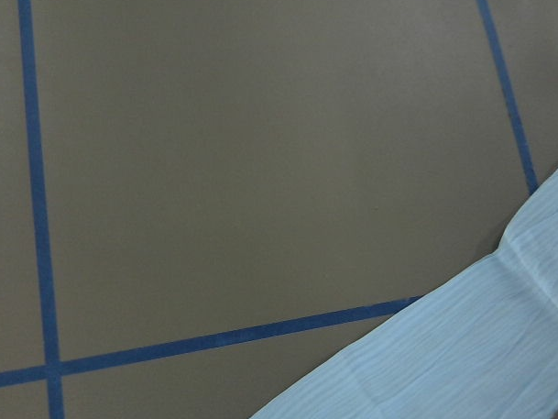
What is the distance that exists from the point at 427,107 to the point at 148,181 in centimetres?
24.1

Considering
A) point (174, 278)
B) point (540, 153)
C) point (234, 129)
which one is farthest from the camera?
point (540, 153)

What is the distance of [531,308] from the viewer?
1.135 ft

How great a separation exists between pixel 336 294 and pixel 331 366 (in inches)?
2.10

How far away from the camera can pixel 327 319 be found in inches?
13.02

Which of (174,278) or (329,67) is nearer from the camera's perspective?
(174,278)

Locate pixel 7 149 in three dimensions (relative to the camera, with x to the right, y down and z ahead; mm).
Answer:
(-207, -45, 326)

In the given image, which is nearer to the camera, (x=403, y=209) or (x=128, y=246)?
(x=128, y=246)

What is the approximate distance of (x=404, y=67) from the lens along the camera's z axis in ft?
1.218

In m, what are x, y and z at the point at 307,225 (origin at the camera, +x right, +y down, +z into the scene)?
(0.023, 0.012, 0.340)

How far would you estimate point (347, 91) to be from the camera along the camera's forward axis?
0.362 m

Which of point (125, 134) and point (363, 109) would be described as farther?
point (363, 109)

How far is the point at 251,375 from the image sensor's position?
0.318 m

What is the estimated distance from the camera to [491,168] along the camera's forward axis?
36.4 centimetres

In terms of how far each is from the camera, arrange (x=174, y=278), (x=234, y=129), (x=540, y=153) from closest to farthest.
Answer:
(x=174, y=278) < (x=234, y=129) < (x=540, y=153)

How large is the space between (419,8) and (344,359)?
31.1 centimetres

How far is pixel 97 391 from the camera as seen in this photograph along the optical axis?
30.6 centimetres

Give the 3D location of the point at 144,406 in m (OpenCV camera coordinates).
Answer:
(-0.097, 0.142, 0.307)

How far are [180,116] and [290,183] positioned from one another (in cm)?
10.4

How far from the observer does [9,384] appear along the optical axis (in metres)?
0.301

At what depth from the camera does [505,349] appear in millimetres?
339

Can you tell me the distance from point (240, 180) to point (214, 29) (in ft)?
0.431

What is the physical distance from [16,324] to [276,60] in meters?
0.284
